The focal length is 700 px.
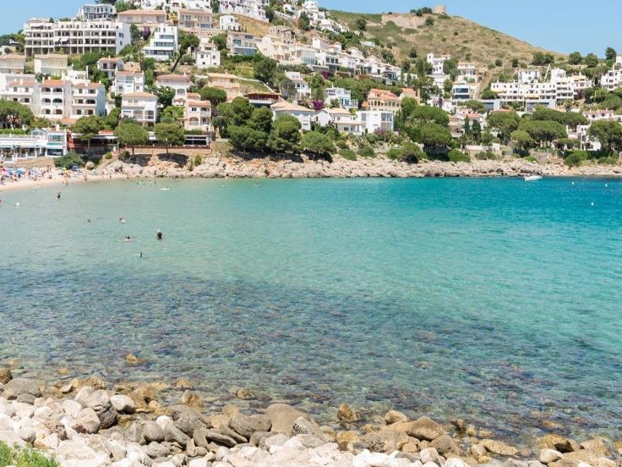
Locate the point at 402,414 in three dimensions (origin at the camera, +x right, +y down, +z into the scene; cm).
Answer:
(209, 406, 1573)

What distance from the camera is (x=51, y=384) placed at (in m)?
18.4

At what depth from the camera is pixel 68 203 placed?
66040 millimetres

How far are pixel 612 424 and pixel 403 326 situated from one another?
29.7 ft

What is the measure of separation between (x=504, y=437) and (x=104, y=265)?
25.1m

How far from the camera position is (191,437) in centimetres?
1424

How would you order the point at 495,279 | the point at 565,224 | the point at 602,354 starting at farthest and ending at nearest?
the point at 565,224
the point at 495,279
the point at 602,354

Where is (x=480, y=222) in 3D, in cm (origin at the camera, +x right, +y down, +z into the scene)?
(1379, -84, 5543)

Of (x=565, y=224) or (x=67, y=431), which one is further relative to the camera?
(x=565, y=224)

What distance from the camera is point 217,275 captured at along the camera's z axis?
32.9 meters

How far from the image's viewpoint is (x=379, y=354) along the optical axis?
20.4 metres

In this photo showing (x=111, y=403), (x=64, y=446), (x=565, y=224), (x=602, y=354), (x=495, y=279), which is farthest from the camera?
(x=565, y=224)

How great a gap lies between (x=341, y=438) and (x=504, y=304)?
14284 millimetres

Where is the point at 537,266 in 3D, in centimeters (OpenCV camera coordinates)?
(1174, 170, 3527)

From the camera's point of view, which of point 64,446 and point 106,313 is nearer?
point 64,446

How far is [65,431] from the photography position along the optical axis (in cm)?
1330

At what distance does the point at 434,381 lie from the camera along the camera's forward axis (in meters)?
18.2

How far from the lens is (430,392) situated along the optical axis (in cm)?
1738

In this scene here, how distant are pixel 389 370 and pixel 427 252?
21.5 meters

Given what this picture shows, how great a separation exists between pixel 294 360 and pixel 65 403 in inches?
255

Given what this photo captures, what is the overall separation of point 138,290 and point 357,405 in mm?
15452

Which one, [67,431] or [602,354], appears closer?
[67,431]

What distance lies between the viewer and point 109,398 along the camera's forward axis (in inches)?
631
